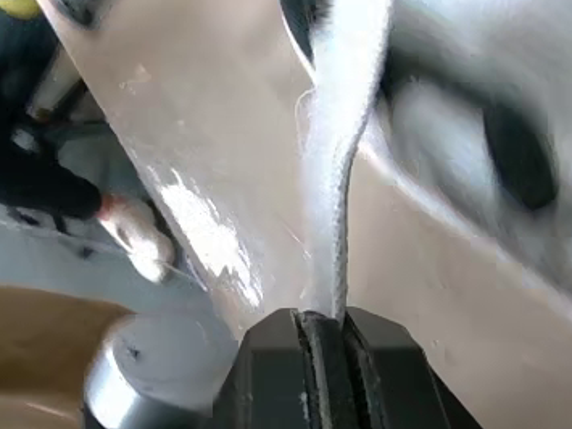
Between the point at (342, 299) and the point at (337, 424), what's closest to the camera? Going with the point at (337, 424).
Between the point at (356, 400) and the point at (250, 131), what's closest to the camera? Going with the point at (356, 400).
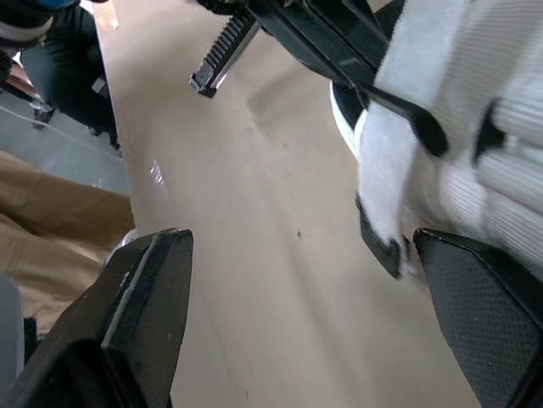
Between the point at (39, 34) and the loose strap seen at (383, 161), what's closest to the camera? Going with the loose strap seen at (383, 161).
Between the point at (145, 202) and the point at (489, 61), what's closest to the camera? Going with the point at (489, 61).
